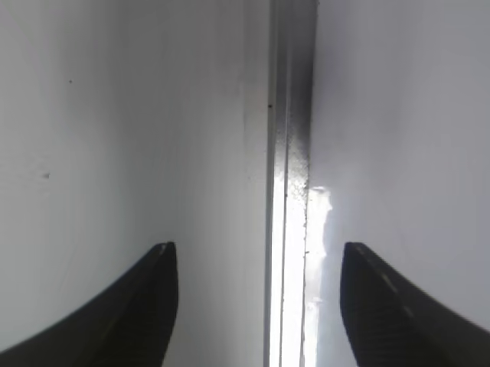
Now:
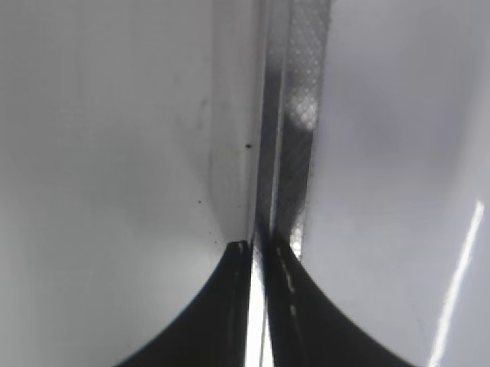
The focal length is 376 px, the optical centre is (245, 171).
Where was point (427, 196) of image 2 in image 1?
[388, 136]
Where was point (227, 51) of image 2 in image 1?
[248, 46]
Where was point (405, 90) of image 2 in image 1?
[363, 64]
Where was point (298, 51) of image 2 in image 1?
[292, 43]
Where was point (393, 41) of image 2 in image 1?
[352, 33]
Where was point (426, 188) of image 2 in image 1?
[386, 130]
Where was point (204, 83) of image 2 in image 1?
[235, 67]
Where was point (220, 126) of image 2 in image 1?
[246, 94]
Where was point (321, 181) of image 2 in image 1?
[314, 128]
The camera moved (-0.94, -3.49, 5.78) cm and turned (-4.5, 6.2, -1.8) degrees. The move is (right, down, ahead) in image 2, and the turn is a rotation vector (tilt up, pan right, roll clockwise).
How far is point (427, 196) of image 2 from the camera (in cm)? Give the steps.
Same point in image 1: (388, 136)
Lens distortion: small
With the camera's turn undone = (388, 136) rotated by (4.5, -6.2, 1.8) degrees = (346, 111)
Shift in y = 111 - 196 = -85 px
Pixels from centre = 111 - 171 = -60 px
Depth = (focal length * move down - pixels from centre * move ahead) / shift = (376 * (-3.49) - (-60) * 5.78) / (-85) = (-1312.24 - (-346.8)) / (-85) = -965.44 / (-85) = 11.4 cm
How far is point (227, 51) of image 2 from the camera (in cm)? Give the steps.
Same point in image 1: (248, 46)
Lens distortion: small
With the camera's turn undone = (248, 46) rotated by (4.5, -6.2, 1.8) degrees = (211, 11)
Shift in y = 11 - 51 = -40 px
Pixels from centre = 11 - 171 = -160 px
Depth = (focal length * move down - pixels from centre * move ahead) / shift = (376 * (-3.49) - (-160) * 5.78) / (-40) = (-1312.24 - (-924.8)) / (-40) = -387.44 / (-40) = 9.7 cm
